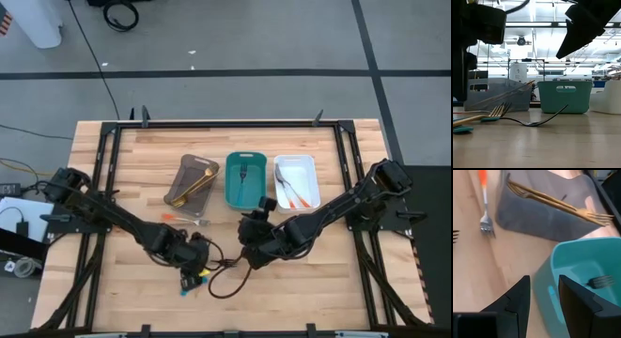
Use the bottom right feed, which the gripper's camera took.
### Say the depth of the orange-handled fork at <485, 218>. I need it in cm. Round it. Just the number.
26

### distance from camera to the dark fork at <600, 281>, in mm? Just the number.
310

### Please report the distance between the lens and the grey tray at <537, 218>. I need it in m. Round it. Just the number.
0.25

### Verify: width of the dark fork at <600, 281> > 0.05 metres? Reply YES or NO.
NO

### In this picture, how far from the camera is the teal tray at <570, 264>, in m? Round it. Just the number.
0.30

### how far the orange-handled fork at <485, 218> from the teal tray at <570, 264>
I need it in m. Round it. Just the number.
0.18

